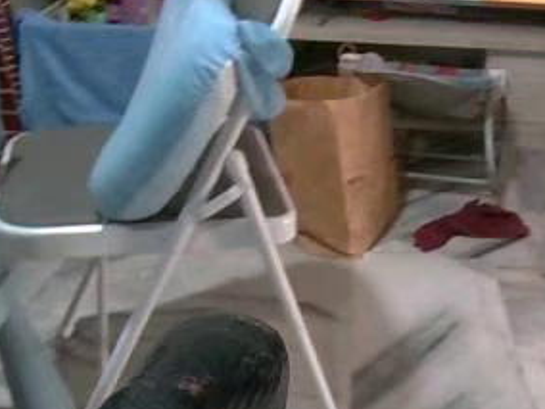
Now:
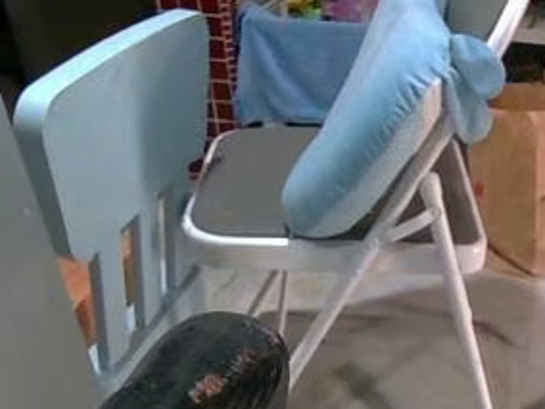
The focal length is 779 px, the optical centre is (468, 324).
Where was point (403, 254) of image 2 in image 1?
[218, 231]
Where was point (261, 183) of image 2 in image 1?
[66, 177]
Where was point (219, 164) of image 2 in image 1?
[18, 162]
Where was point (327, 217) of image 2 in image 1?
[138, 199]
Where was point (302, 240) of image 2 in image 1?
[116, 225]
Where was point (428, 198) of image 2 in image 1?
[235, 174]
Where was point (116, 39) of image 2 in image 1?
out of view
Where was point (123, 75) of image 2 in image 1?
out of view
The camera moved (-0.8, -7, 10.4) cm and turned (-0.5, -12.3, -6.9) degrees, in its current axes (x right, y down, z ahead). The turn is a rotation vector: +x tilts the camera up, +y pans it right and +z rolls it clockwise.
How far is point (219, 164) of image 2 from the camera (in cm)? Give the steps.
Same point in image 1: (18, 162)
Lens distortion: small
With the camera's turn undone = (18, 162) rotated by (0.5, 12.3, 6.9) degrees = (238, 131)
Parallax in y = 131 - 164 = -33 px
Pixels from centre = 131 - 324 = -193 px
Depth = (focal length * move down - pixels from centre * move ahead) / parallax = (779 * (-7) - (-193) * 10.4) / (-33) = (-5453 - (-2007.2)) / (-33) = -3445.8 / (-33) = 104.4 cm
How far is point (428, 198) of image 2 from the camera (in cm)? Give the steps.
Same point in image 1: (235, 174)
Lens distortion: small
With the camera's turn undone = (235, 174) rotated by (0.5, 12.3, 6.9) degrees = (427, 156)
Parallax in y = 156 - 198 = -42 px
Pixels from centre = 156 - 324 = -168 px
Depth = (focal length * move down - pixels from centre * move ahead) / parallax = (779 * (-7) - (-168) * 10.4) / (-42) = (-5453 - (-1747.2)) / (-42) = -3705.8 / (-42) = 88.2 cm
